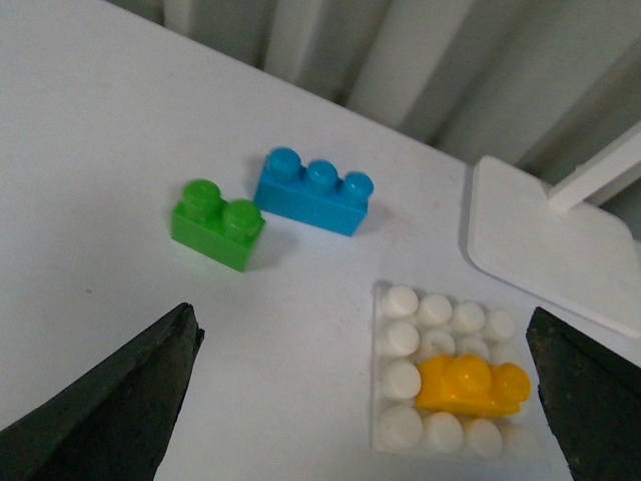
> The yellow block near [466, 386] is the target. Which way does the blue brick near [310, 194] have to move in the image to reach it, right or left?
Right.
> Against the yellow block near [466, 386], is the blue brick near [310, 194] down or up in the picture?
Up.
